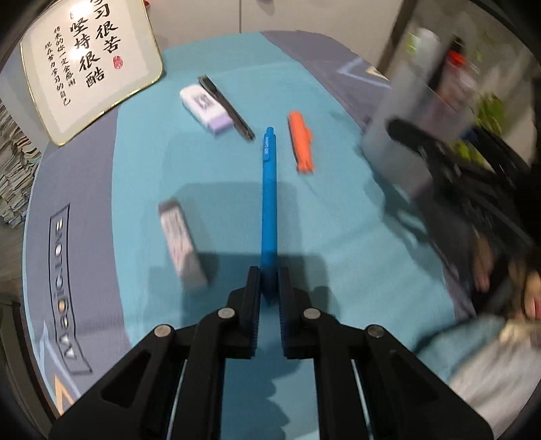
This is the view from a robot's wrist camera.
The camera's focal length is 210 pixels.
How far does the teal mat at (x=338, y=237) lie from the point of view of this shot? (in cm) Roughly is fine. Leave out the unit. 14
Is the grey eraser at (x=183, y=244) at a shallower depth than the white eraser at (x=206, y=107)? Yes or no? yes
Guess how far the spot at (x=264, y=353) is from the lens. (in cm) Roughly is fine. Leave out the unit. 11
